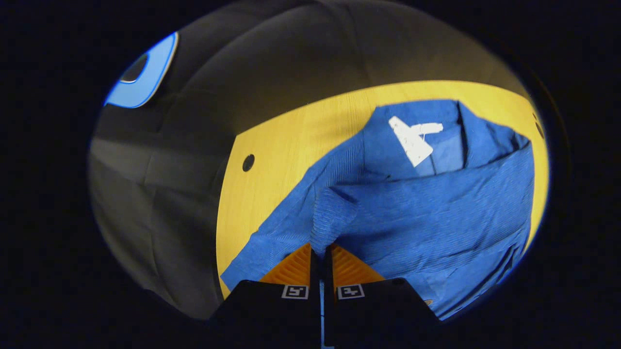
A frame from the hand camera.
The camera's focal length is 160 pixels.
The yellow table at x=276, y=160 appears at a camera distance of 31.8 cm.
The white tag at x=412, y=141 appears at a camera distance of 18.0 cm.
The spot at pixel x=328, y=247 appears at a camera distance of 13.0 cm.
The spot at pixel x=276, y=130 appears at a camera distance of 35.1 cm.
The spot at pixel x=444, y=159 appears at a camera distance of 14.7 cm.
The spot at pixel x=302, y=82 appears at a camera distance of 24.8 cm.
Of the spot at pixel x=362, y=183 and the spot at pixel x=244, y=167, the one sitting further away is the spot at pixel x=244, y=167.
